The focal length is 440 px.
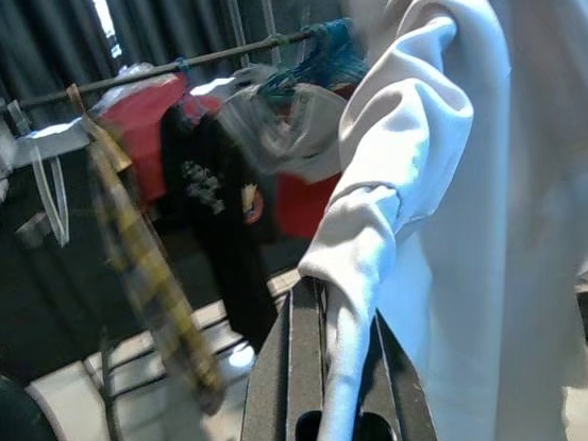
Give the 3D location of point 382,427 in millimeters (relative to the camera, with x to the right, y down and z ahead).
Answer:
(14, 32, 65)

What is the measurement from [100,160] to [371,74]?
30.15 inches

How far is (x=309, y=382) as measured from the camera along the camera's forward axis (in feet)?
0.229

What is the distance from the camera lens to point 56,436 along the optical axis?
510 mm

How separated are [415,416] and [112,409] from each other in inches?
43.55

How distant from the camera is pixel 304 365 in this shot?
2.85 inches

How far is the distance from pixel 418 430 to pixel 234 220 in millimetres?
908

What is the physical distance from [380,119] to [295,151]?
0.839m

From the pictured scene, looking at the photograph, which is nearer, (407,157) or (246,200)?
(407,157)

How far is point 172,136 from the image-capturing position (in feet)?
3.073

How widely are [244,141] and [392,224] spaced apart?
88.7 centimetres

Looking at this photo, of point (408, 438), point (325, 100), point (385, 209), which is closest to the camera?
point (408, 438)

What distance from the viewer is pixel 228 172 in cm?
93.3

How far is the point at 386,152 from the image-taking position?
0.339 ft

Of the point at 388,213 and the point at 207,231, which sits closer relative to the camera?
the point at 388,213

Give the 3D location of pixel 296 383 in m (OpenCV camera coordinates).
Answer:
(0.000, 0.027, 0.070)

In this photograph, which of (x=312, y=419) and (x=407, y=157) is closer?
(x=312, y=419)

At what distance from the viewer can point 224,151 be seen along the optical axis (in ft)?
3.030

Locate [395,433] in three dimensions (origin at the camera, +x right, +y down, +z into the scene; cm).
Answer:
(1.5, 3.2, 6.4)

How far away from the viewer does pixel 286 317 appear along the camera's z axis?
0.082 m

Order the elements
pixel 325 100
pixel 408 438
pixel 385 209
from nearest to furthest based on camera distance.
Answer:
pixel 408 438
pixel 385 209
pixel 325 100

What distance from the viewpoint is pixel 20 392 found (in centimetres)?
50.0

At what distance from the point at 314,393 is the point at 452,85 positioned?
0.343 feet
